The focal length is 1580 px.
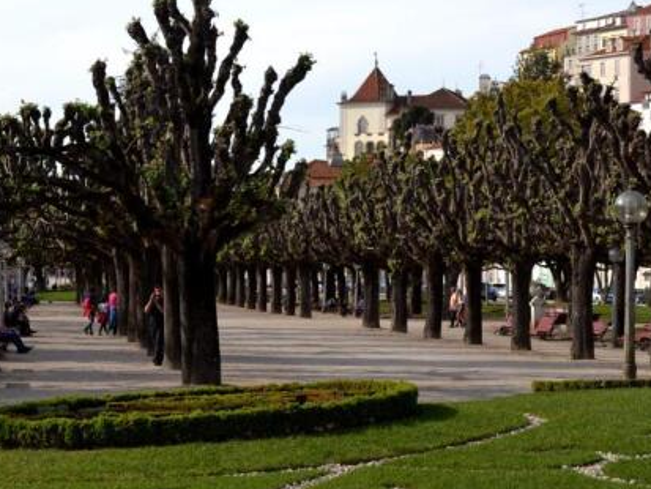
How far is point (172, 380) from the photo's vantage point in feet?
101

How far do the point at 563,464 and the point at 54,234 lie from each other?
4099 cm

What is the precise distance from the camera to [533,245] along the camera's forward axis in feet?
142

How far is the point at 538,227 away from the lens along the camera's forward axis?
42395 millimetres

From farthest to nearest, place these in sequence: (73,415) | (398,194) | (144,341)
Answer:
(398,194) > (144,341) > (73,415)

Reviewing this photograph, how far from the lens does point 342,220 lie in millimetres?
63688

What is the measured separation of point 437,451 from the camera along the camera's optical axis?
49.6 feet

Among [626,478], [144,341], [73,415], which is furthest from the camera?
[144,341]

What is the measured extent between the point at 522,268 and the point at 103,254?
57.7 ft

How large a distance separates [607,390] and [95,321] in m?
43.8

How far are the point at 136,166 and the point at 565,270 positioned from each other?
3920 cm

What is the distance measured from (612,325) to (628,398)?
32.1 m

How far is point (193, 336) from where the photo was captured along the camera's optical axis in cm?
2657

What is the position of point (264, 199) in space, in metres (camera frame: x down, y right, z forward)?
(-0.76, -1.04, 26.82)

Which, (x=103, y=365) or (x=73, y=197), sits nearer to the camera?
(x=73, y=197)

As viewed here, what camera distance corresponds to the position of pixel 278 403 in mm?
17048

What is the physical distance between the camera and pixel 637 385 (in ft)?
69.7

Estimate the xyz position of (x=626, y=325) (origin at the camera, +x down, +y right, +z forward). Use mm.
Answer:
(1325, 4916, 26096)

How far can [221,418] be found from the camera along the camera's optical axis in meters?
15.8

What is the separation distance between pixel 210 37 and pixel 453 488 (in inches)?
585

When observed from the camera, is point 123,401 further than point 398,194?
No

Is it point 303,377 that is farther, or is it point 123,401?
point 303,377

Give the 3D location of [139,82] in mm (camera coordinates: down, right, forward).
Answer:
(-3797, -4369, 37035)
